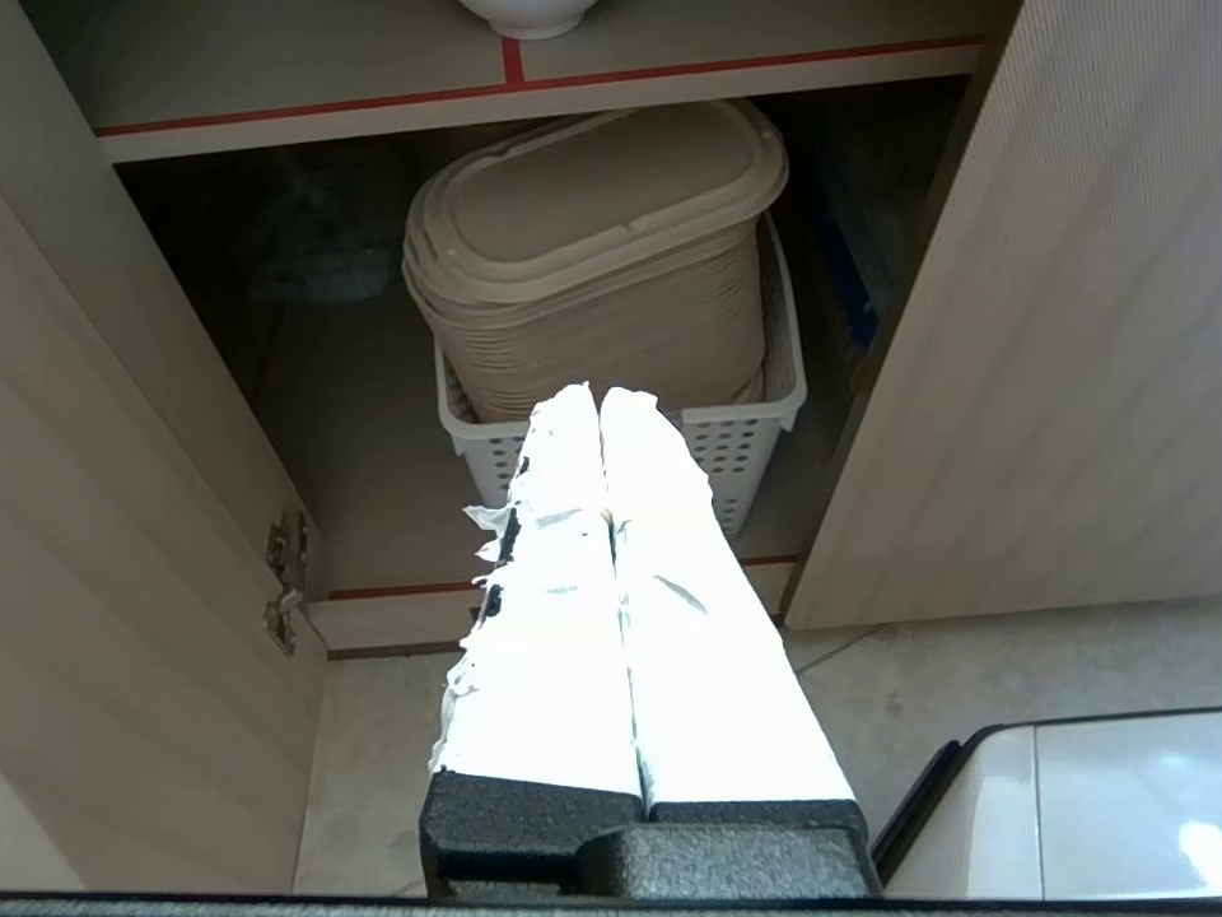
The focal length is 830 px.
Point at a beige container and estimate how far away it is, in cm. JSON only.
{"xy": [581, 250], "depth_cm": 50.1}
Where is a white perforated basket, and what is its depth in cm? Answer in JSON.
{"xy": [733, 431], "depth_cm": 59.7}
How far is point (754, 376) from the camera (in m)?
0.64
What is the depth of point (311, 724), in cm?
69.4
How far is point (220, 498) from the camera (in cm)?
56.1
